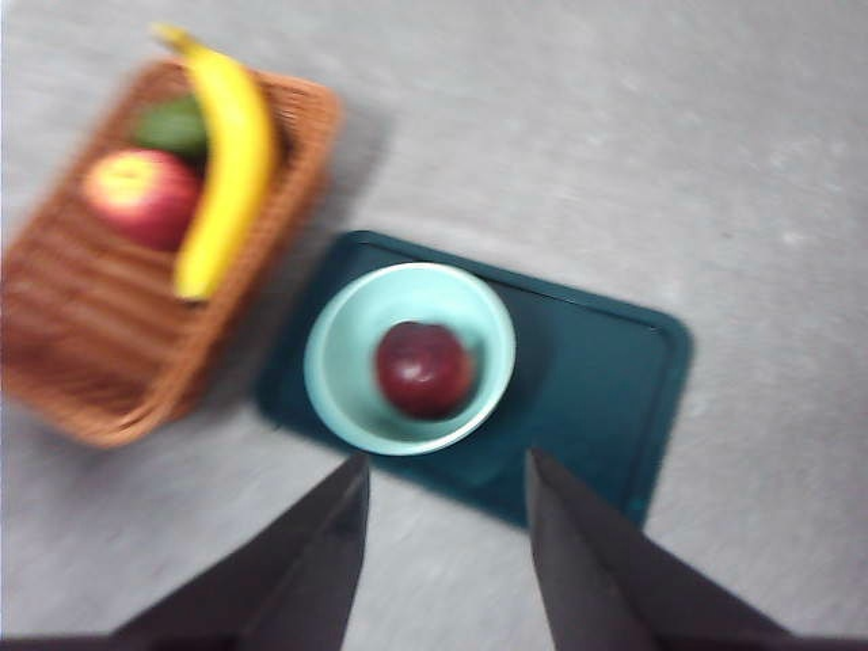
what sideways direction should the basket located at (110, 356) move in to be centred in the image horizontally? Answer: Right
With respect to the banana, does the bowl located at (423, 292) appear down or up in the frame? Answer: Down
Does the red fruit located at (426, 372) measure wider than 4 centimetres? Answer: Yes
Which direction, right or left, would a robot push the tray located at (592, 393) to get it to the banana? Answer: Left
Please state how far the basket located at (110, 356) has to travel left/right, up/down and forward/back, in directions relative to the camera, to get to the bowl located at (423, 292). Report lengths in cm. Answer: Right by 23.2 centimetres; up by 4.4 centimetres; back by 5.9 centimetres
Find the tray located at (592, 393) in the image. Is the red fruit located at (426, 372) to the right or left of it? Answer: Left
